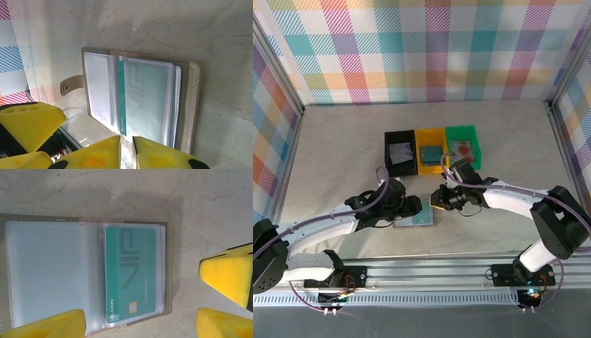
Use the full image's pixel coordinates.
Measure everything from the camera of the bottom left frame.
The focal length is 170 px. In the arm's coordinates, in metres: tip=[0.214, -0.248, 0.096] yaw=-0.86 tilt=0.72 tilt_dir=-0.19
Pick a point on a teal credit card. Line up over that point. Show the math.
Teal credit card: at (131, 274)
Spot straight below the gripper: (94, 291)
Error right in the image ≈ 0.035 m
Error up in the image ≈ 0.013 m
Image right, in the arm's axes = (cos(yaw), sin(yaw)) = (cos(-0.86), sin(-0.86)) = (0.652, -0.758)
Image up, in the arm's axes = (-sin(yaw), cos(yaw)) = (0.758, 0.652)
Move = error right × image right + error up × image up = 0.035 × (0.652, -0.758) + 0.013 × (0.758, 0.652) = (0.033, -0.018) m
Goal = tip + move = (0.214, -0.248) + (0.033, -0.018) = (0.247, -0.266) m
Length of the move = √(0.033² + (-0.018)²) = 0.038 m
Lined up to begin with (within 0.02 m)? 0.038 ≥ 0.02, so no
